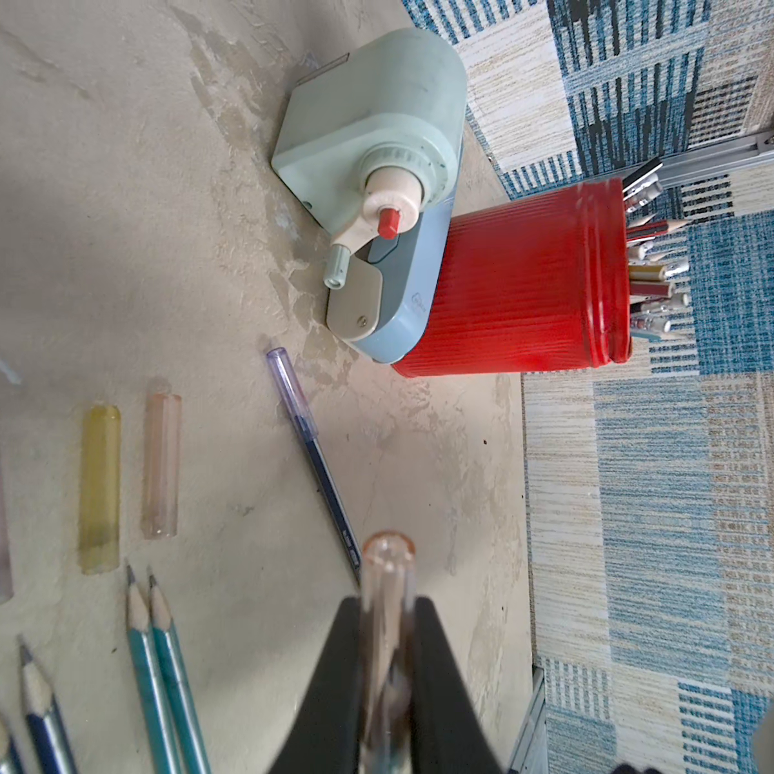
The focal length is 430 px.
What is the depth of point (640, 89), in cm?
53.6
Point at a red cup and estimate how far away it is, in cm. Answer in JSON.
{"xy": [531, 294], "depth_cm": 24.0}
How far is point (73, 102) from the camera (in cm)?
13.8
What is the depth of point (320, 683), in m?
0.064
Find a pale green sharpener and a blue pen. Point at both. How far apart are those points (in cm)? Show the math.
Pale green sharpener: pixel (377, 111), depth ≈ 18.2 cm
Blue pen: pixel (278, 358), depth ≈ 20.0 cm
Difference across the image ≈ 10.7 cm
Depth difference = 20.0 - 18.2 = 1.8 cm
Straight-line distance = sqrt(difference across the image^2 + depth difference^2) = sqrt(10.7^2 + 1.8^2) = 10.9 cm
